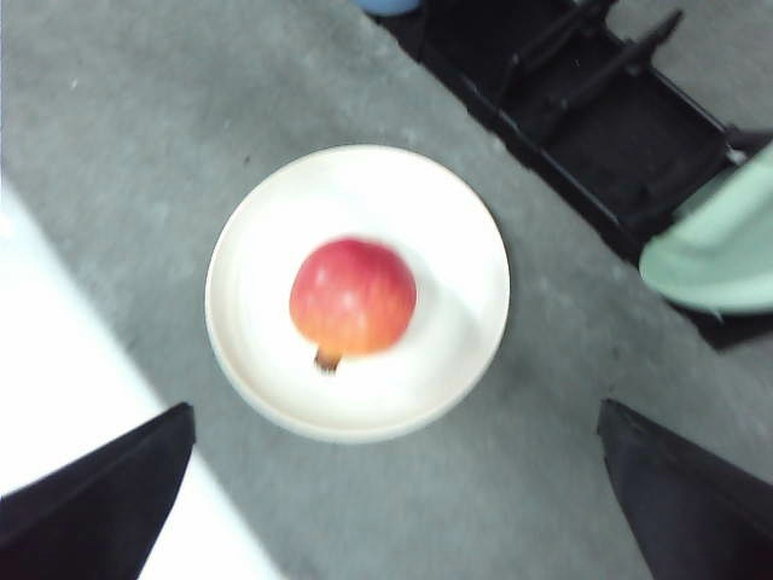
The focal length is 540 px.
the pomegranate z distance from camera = 12 inches
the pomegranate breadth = 3 inches
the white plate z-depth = 15 inches
